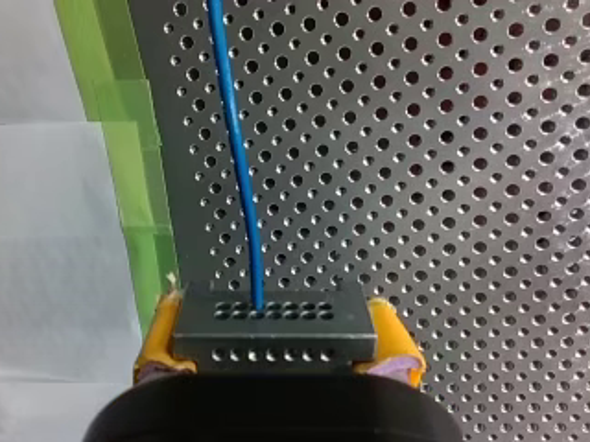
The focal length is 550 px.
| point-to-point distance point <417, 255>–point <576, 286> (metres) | 0.109 |
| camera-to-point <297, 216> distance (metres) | 0.401 |
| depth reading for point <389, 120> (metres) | 0.368 |
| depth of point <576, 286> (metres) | 0.398 |
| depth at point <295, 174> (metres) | 0.389 |
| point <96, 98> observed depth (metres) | 0.385 |
